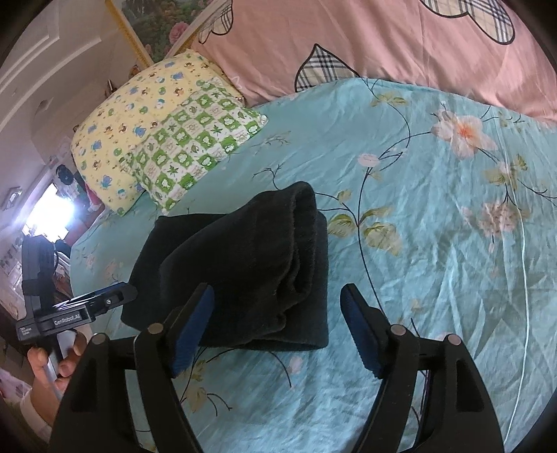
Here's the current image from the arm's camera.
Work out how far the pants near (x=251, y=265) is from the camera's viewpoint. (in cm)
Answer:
approximately 15.4 centimeters
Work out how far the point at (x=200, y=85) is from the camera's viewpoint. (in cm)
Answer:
approximately 49.3 centimeters
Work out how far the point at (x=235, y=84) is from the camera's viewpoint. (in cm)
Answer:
approximately 50.8 centimeters
